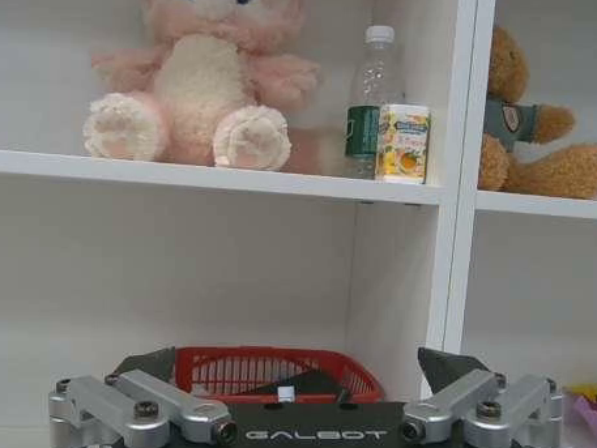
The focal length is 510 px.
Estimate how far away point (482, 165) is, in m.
0.526
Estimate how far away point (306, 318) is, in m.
0.726
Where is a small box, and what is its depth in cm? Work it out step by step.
Pixel: (403, 122)
Edge pixels: (377, 141), (426, 144)
Size in pixels = sqrt((426 - 377)^2 + (144 - 141)^2) = 49 px
Real size ≈ 4.8 cm
Distance = focal length * real size / size in pixels = 510 * 4.8 / 49 = 50.0 cm
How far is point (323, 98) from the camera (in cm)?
69.9
